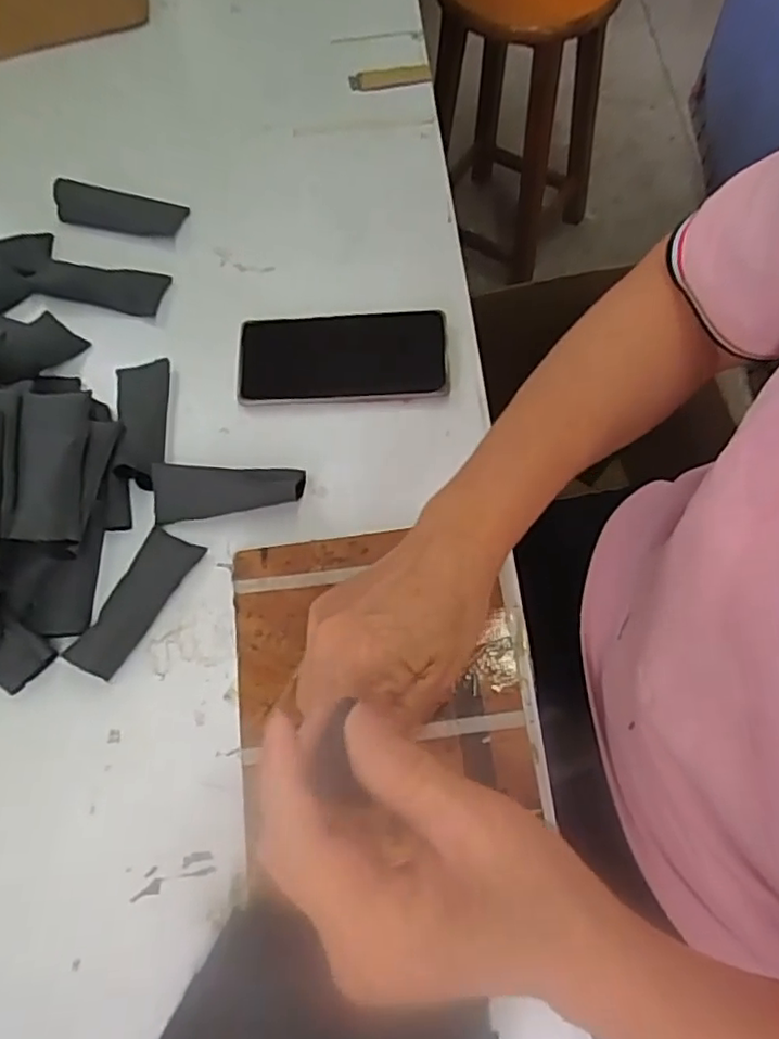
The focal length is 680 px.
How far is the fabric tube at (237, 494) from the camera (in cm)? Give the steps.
Edges: (154, 495), (305, 483)
True size across the line of sight ≈ 10.8 cm
Size in pixels = √((305 - 154)² + (495 - 483)²) = 151 px
Depth = focal length × true size / size in pixels = 680 × 10.8 / 151 = 48.6 cm
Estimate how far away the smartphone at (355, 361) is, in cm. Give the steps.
Edges: (238, 364), (446, 352)
True size across the line of sight ≈ 16.0 cm
Size in pixels = √((446 - 238)² + (364 - 352)²) = 208 px
Depth = focal length × true size / size in pixels = 680 × 16.0 / 208 = 52.3 cm
